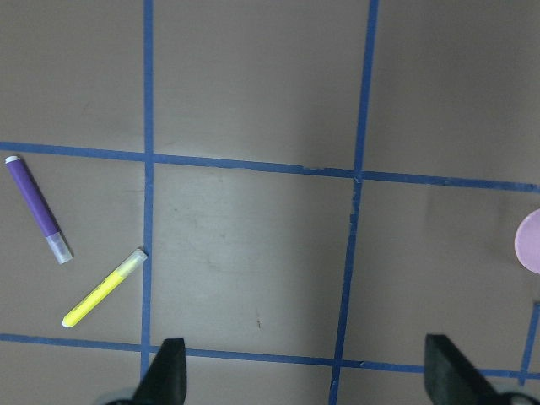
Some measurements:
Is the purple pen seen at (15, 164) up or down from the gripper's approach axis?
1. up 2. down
1. up
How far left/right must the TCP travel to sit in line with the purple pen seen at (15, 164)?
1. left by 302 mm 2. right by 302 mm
1. left by 302 mm
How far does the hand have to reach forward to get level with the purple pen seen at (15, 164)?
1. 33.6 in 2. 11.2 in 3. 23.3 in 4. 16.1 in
2. 11.2 in
